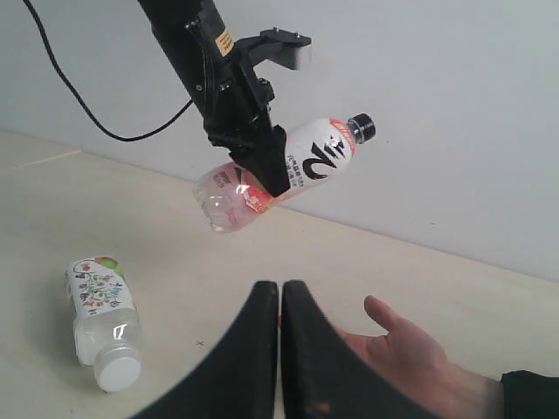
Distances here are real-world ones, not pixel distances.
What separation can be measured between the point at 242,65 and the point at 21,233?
0.484m

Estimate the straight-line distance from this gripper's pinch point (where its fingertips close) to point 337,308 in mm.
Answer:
438

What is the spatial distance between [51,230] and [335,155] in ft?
1.551

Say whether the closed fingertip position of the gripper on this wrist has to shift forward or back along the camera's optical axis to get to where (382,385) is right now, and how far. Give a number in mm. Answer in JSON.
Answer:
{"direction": "back", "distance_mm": 50}

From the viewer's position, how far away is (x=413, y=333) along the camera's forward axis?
337 millimetres

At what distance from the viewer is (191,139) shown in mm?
826

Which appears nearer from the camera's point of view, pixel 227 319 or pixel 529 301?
pixel 227 319

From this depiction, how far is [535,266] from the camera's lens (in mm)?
645

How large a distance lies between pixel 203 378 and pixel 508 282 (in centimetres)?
65.7

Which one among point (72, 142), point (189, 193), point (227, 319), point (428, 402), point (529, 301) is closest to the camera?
point (428, 402)

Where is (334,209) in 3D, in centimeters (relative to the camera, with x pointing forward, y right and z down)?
(75.3, 9.9, 3.0)

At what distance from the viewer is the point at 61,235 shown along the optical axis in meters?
0.641

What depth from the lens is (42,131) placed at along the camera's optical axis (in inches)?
39.39

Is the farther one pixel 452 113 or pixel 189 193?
pixel 189 193

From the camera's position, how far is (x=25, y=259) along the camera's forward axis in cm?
57.9

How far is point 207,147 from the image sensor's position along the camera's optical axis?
0.817m

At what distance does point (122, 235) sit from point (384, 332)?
0.401 metres

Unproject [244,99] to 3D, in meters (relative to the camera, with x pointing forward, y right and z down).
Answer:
(0.354, -0.028, -0.076)

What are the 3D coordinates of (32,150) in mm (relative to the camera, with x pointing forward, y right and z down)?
(945, -534, -90)

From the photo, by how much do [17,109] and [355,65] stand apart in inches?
31.78

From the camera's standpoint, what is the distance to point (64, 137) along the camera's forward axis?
0.978 meters

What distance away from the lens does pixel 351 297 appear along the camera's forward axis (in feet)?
1.836

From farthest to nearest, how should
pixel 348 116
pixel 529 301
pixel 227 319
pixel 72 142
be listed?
pixel 72 142
pixel 348 116
pixel 529 301
pixel 227 319

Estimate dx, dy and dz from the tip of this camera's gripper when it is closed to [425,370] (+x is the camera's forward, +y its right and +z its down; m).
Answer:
(0.195, 0.105, 0.096)

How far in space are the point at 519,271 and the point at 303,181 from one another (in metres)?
0.440

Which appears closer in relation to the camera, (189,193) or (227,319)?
(227,319)

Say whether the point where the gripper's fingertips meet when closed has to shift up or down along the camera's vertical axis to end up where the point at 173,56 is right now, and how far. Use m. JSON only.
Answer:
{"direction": "up", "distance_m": 0.139}
